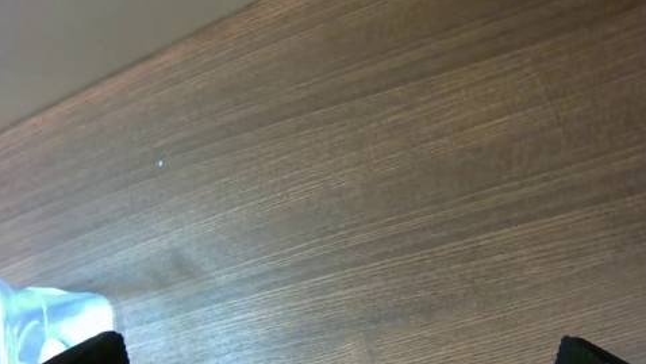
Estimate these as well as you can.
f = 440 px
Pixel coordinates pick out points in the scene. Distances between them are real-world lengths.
Q1. Kindly provide the distance between point <276, 240> and point <466, 334>. Roughly is fine. Answer in a sentence.
A1. A straight line from point <276, 240> to point <466, 334> would be 15 centimetres long.

Q2. Find the distance between point <280, 20> and the camera. Roughly is fine. Answer in a sentence.
A2. The camera sees point <280, 20> at a depth of 38 centimetres.

Q3. Report the point-to-point distance between point <280, 20> and point <210, 7>. Roughly is fine. Answer in a sentence.
A3. Going straight from point <280, 20> to point <210, 7> covers 6 centimetres.

Q4. which one is more distant point <276, 240> or point <466, 334>
Answer in a sentence.
A4. Of the pair point <276, 240> and point <466, 334>, the one farther out is point <276, 240>.

